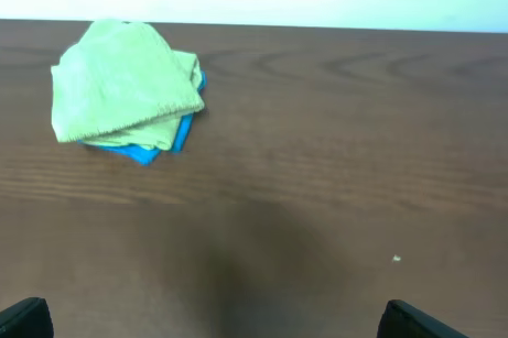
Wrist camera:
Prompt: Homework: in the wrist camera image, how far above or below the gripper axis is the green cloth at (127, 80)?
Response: 0.6 cm up in the wrist view.

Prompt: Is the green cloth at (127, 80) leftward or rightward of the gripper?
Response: Left!

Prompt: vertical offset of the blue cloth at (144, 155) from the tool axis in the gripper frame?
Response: You'd move 7.9 cm down.

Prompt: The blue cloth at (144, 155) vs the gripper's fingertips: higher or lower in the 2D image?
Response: The blue cloth at (144, 155) is higher in the 2D image.

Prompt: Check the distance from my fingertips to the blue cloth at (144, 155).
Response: Roughly 35.3 cm.

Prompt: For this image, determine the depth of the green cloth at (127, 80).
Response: It's about 40.7 cm away.

